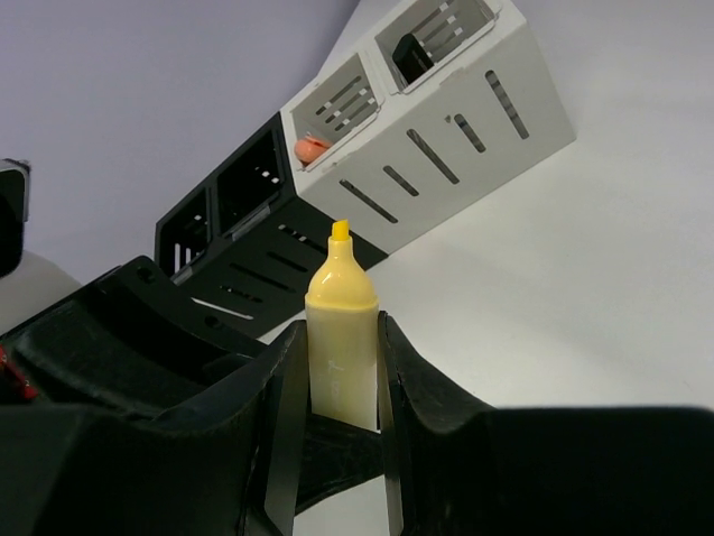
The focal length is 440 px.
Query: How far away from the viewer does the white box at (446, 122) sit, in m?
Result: Close to 0.308 m.
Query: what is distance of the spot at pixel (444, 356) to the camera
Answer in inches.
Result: I'd say 13.9 in.
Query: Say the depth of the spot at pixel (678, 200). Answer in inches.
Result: Depth: 11.4 in.
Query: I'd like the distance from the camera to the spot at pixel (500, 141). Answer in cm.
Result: Depth: 33.4 cm.
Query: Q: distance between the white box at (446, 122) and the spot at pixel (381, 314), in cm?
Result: Best guess: 20.4 cm.
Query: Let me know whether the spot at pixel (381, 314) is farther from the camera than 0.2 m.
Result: No.
